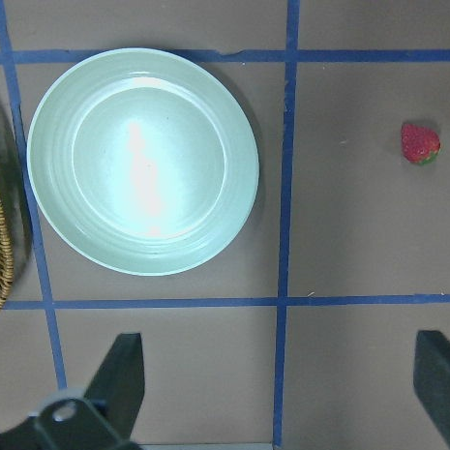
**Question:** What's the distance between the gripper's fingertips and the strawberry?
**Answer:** I'd put it at 291 mm.

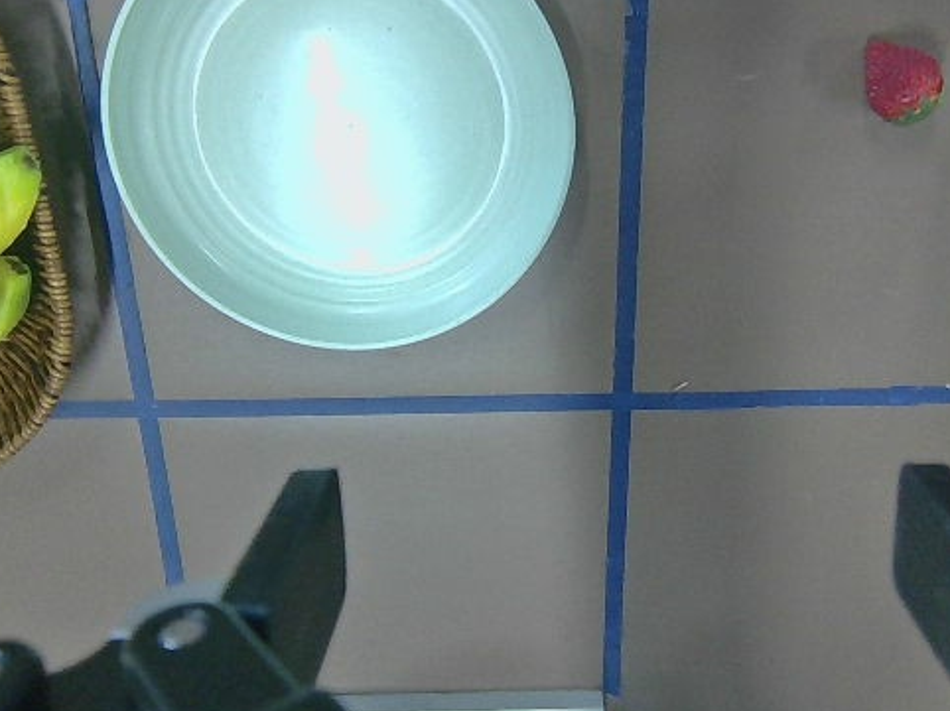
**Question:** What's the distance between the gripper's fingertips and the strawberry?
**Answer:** I'd put it at 290 mm.

